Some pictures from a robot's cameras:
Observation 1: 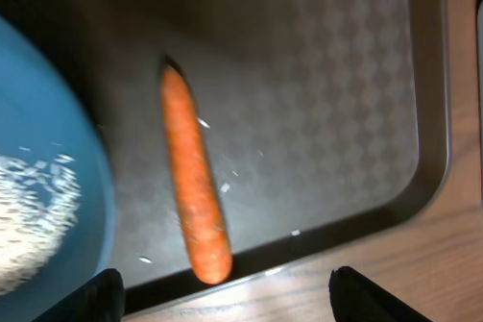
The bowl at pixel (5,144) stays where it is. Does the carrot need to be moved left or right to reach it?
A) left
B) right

A

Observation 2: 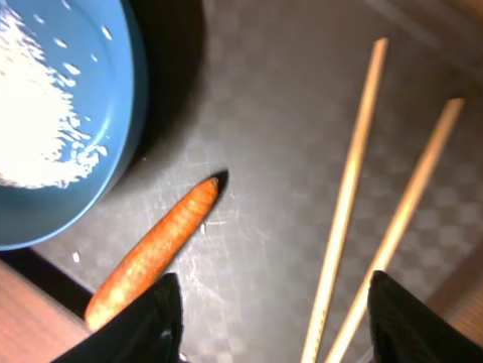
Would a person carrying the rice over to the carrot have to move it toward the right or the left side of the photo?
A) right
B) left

A

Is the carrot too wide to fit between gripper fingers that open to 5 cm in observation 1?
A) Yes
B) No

B

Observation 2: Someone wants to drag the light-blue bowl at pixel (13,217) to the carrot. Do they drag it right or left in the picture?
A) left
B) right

B

